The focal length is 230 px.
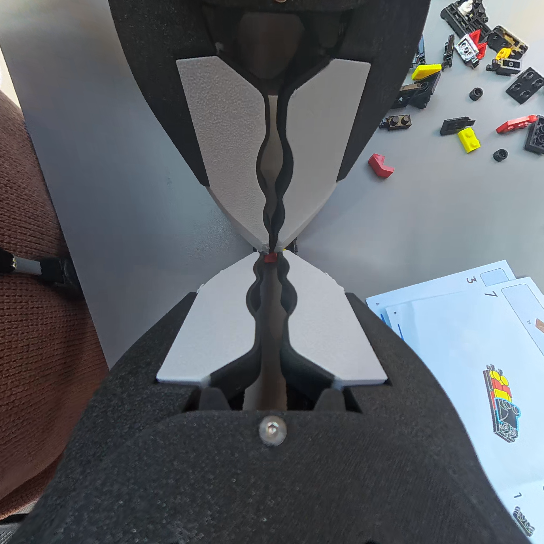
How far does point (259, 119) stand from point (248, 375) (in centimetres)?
8.8

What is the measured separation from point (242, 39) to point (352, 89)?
0.040m

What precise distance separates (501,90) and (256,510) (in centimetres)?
27.8

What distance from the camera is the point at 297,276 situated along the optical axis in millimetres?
104

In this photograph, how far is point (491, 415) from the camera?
0.127 meters

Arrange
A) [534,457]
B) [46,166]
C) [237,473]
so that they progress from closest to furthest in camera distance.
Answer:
[237,473], [534,457], [46,166]

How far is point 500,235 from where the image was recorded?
16.0 cm

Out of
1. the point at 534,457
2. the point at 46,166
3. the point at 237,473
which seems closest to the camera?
the point at 237,473

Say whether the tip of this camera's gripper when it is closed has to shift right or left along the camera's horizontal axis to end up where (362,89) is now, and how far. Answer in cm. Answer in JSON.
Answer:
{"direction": "right", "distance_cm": 3.2}

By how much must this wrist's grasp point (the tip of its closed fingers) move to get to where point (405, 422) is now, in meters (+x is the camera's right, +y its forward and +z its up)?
(0.032, -0.089, -0.046)

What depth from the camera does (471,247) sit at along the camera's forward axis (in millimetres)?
159

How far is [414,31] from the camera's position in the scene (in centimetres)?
6.9

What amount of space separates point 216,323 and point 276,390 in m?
0.093

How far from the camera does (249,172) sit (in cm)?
9.5

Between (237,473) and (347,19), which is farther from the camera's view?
(347,19)

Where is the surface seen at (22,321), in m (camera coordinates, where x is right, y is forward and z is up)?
(-0.140, 0.128, -0.028)

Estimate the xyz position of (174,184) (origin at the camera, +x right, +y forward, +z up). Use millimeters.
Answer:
(-67, 158, 60)

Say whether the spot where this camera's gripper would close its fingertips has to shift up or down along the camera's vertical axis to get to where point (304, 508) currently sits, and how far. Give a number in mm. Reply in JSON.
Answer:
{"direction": "down", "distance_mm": 51}

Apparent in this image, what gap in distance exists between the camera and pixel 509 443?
0.403ft

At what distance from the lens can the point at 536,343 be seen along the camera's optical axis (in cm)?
13.7

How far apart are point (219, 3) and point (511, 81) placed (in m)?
0.232

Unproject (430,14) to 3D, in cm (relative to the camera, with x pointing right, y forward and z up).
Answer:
(12.0, 17.2, 19.4)

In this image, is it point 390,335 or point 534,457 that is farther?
point 534,457

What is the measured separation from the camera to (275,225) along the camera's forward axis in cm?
12.3

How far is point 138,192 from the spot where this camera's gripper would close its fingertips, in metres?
0.102

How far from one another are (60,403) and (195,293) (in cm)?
15.0
